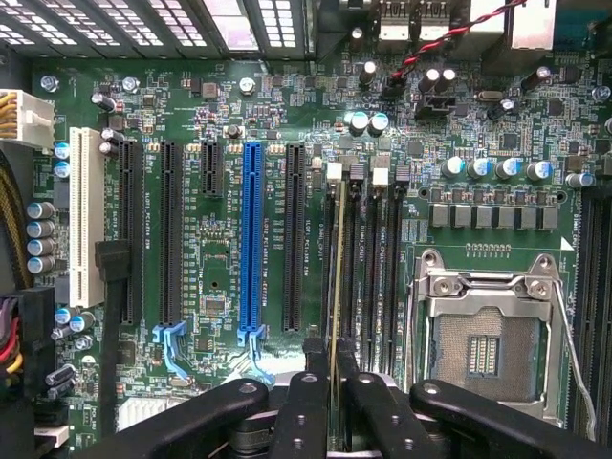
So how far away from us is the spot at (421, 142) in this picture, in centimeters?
~18.5 centimeters.
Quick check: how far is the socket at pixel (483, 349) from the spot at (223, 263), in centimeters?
~13.7 centimeters.
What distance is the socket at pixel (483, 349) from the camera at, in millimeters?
~186 millimeters.
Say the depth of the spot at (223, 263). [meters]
~0.191 meters.
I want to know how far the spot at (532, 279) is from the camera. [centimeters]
~18.1 centimeters.
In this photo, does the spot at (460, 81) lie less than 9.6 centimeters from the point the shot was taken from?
No.
